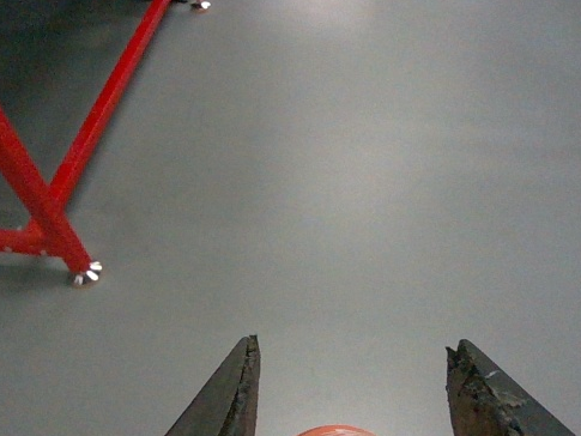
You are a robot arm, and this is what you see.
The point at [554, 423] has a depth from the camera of 7 centimetres.
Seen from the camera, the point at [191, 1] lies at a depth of 216 centimetres.
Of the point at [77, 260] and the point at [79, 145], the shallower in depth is the point at [77, 260].
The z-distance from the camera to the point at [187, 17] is 207 centimetres.
